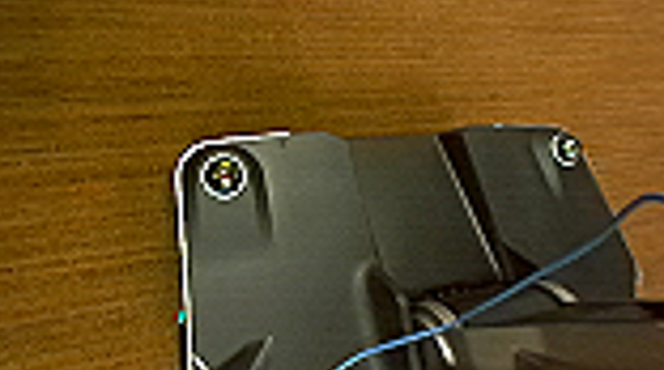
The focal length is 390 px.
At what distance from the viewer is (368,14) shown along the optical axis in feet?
3.021

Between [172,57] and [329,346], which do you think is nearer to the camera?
[329,346]

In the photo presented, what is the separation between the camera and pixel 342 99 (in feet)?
2.804

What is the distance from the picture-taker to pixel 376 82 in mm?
890

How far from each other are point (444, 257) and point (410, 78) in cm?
51.5

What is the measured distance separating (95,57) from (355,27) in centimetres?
55.2

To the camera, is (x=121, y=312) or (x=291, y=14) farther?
(x=291, y=14)

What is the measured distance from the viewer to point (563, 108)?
944 millimetres

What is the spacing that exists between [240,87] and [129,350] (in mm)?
536

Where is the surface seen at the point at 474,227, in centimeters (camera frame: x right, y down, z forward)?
(20.9, 6.3, 57.1)

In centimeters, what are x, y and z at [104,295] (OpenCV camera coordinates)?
(-37.7, 18.4, 62.8)

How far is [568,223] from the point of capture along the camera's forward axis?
23.27 inches

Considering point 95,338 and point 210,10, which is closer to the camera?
point 95,338

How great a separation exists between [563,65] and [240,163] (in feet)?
3.150

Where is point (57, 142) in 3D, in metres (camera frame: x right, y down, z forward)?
(-0.494, -0.077, 0.685)

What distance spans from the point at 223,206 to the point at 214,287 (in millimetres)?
93

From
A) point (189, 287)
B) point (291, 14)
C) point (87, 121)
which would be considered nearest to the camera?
point (189, 287)

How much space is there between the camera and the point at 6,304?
0.602m

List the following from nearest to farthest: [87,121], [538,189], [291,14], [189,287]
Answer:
[189,287]
[538,189]
[87,121]
[291,14]

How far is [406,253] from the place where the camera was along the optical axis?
0.522 metres

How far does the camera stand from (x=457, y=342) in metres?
0.368

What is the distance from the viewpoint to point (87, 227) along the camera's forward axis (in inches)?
25.69

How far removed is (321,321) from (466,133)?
359 mm
